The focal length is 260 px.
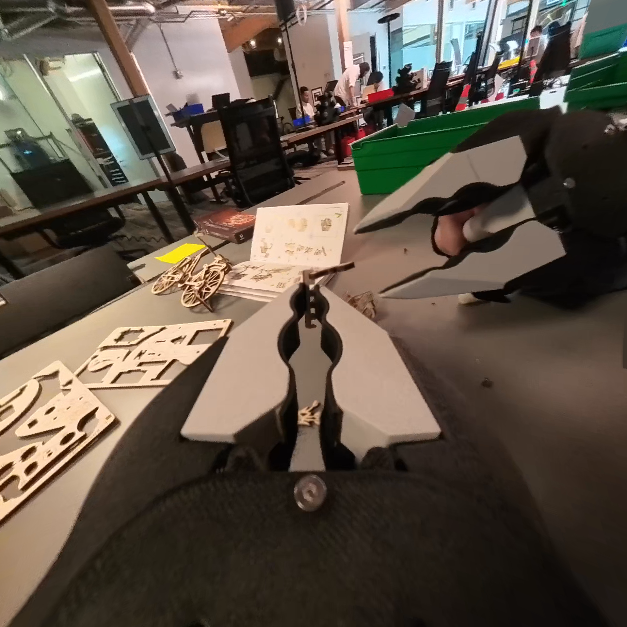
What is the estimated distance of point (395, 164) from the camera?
506 millimetres

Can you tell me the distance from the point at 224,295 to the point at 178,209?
246.2 centimetres

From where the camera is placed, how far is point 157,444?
0.203 ft

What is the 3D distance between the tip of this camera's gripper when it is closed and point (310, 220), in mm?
251

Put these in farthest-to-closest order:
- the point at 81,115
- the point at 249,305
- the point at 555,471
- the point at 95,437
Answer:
the point at 81,115
the point at 249,305
the point at 95,437
the point at 555,471

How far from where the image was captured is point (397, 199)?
13.9cm

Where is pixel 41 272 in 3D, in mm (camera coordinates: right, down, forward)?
(-471, -70, 455)

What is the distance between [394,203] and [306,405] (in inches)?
5.87

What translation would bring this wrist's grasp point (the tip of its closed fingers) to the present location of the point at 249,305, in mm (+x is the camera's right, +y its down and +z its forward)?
(-79, 6, 175)

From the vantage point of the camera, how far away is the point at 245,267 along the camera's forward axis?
0.395 m

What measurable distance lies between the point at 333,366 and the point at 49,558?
21.2 cm

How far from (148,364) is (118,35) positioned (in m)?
5.516

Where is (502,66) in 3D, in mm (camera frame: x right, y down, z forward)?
(3272, -4277, 4549)

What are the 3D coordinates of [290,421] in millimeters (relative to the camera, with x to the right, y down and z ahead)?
(-6, 29, 71)

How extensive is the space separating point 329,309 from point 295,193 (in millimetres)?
724

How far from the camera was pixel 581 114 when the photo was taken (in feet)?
0.475

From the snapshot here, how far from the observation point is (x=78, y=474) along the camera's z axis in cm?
19.3

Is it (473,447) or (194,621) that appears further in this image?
(473,447)

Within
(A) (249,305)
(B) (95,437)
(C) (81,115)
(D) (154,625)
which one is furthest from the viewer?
(C) (81,115)

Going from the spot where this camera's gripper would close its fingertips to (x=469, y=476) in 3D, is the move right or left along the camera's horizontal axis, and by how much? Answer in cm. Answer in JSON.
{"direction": "right", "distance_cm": 3.3}

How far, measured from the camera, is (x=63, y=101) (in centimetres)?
438.2

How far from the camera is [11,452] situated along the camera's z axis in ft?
0.734

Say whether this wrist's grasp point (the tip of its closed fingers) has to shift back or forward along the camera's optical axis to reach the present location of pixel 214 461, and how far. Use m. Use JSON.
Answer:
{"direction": "back", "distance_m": 0.093}

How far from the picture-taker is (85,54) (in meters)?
4.296

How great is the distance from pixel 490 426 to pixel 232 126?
2.256 m

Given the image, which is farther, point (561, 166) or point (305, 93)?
point (305, 93)
